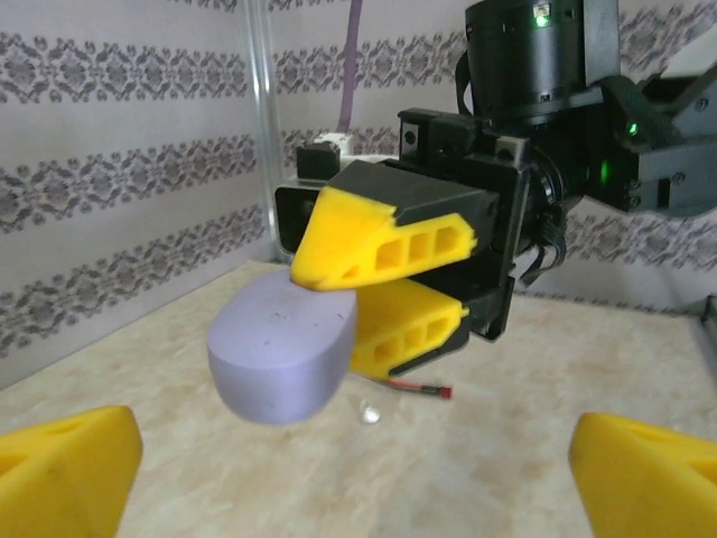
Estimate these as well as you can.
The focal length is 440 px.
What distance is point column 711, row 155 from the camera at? 20.8 centimeters
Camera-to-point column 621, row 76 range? 22.1 centimeters
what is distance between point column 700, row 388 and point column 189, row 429 50.2 centimeters
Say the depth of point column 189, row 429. 41.9 centimeters
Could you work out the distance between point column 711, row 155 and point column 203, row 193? 68.3 centimeters
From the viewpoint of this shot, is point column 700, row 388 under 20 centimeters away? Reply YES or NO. NO
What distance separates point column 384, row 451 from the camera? 38.0 centimeters
